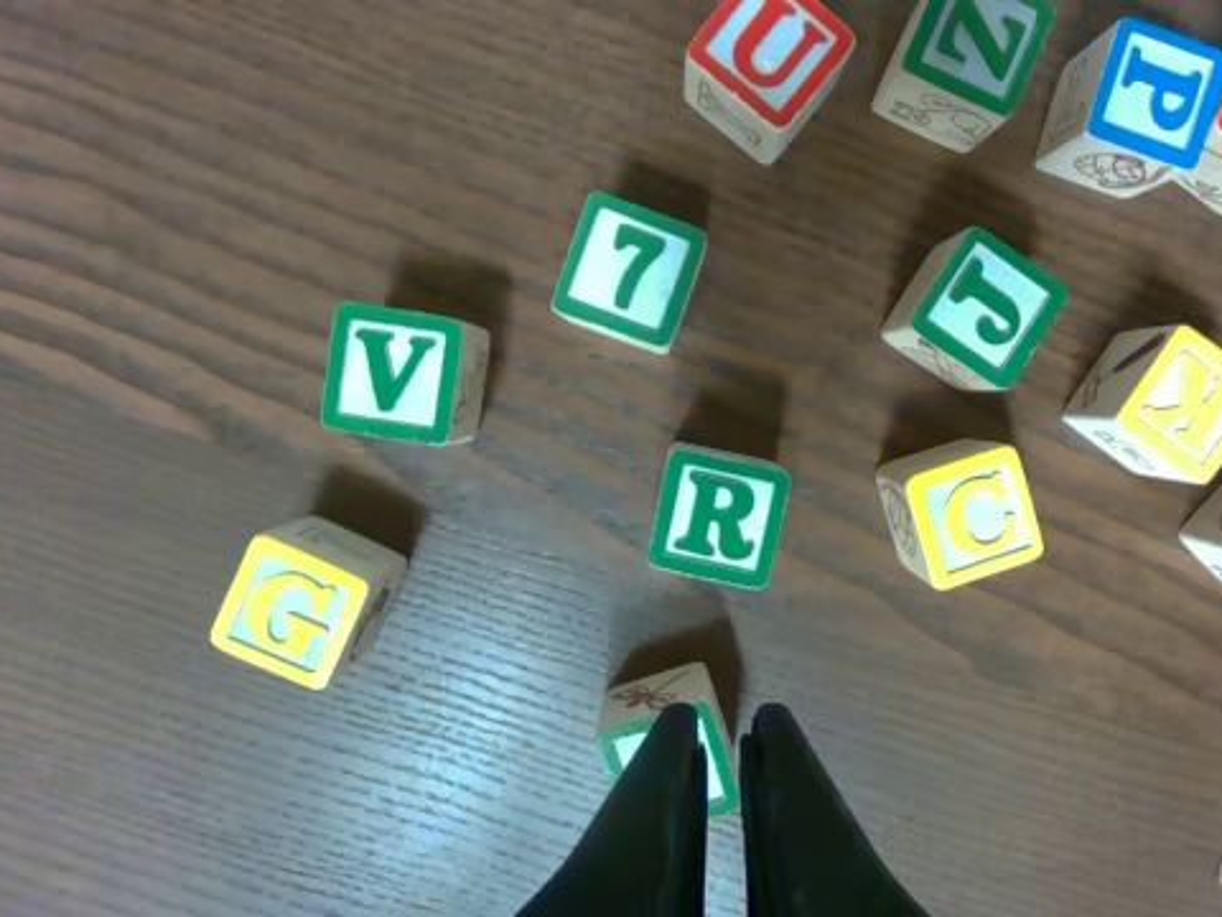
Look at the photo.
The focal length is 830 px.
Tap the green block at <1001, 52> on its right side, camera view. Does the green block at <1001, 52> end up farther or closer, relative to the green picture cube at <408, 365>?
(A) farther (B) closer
B

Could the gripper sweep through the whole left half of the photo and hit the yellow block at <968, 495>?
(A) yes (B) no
B

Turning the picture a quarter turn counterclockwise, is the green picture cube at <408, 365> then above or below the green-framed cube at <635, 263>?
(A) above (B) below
B

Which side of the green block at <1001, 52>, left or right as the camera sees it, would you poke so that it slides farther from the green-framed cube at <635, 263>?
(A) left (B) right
A

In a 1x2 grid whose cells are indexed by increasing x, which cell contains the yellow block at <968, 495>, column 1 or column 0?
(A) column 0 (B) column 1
B

